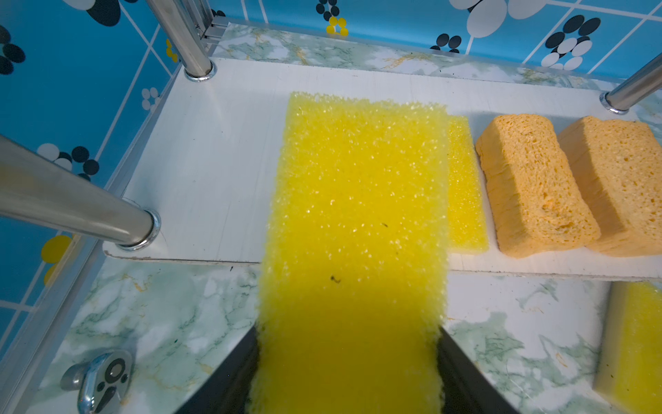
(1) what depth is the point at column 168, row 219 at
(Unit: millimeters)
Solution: The camera is 177 mm from the point at column 168, row 219.
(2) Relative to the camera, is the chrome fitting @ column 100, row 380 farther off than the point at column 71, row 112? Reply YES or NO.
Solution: NO
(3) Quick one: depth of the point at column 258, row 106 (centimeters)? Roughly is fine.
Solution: About 23 cm from the camera.
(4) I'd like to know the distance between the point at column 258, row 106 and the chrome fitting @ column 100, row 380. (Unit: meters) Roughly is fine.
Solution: Somewhere around 0.23 m.
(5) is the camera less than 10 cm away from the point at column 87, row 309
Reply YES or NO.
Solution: NO
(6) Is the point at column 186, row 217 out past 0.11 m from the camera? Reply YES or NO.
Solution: YES
